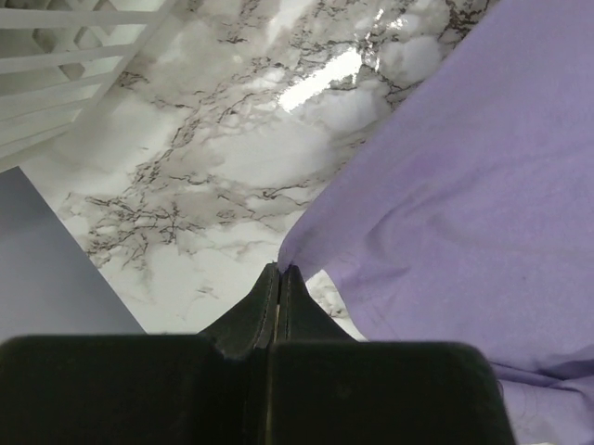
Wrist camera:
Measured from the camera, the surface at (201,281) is 29 cm away.
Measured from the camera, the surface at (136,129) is 24 cm away.
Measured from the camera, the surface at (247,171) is 24 cm away.
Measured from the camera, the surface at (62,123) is 21 cm away.
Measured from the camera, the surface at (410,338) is 26 cm away.
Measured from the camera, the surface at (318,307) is 10 cm away.
